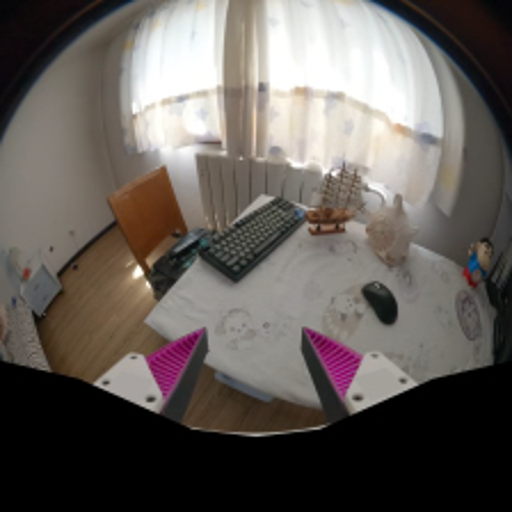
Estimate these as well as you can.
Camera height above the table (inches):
15
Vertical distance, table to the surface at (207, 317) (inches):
0
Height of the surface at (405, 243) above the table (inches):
3
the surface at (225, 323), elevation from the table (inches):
0
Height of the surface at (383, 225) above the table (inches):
3
